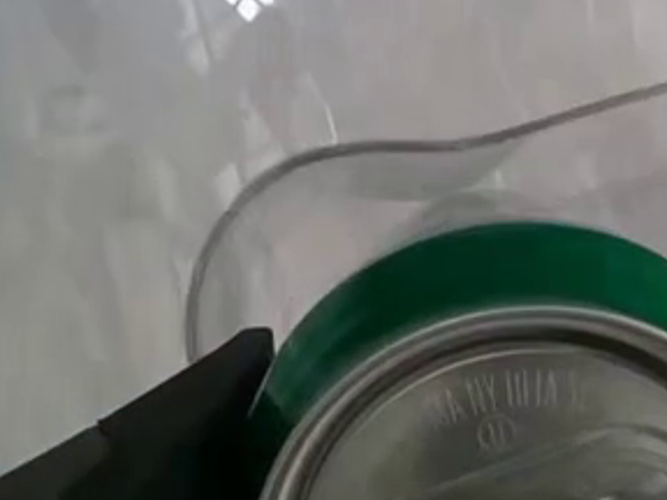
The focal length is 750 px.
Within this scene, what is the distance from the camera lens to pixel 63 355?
0.251 metres

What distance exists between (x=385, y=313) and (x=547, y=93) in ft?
0.596

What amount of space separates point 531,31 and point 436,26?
3.2 centimetres

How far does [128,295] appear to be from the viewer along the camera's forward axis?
25.1cm

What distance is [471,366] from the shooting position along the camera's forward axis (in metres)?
0.076

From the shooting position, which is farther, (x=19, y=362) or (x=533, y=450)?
(x=19, y=362)

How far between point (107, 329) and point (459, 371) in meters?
0.194

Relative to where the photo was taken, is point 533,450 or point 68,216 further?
point 68,216

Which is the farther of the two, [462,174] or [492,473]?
[462,174]

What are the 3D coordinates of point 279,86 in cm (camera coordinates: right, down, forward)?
(-1.7, -5.4, 25.2)

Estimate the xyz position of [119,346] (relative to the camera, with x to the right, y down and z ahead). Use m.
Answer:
(-0.067, 0.030, 0.250)

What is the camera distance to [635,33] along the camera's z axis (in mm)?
238

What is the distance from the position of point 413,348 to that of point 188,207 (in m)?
0.186

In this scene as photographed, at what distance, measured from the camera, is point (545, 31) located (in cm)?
24.2

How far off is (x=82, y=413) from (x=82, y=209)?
0.213 feet

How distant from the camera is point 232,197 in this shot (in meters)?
0.250

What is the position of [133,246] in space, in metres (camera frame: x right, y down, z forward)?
(-0.063, -0.001, 0.252)

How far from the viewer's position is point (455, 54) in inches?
9.65

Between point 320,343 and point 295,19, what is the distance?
0.191 m

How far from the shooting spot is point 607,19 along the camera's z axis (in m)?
0.240

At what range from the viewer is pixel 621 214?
0.233 meters
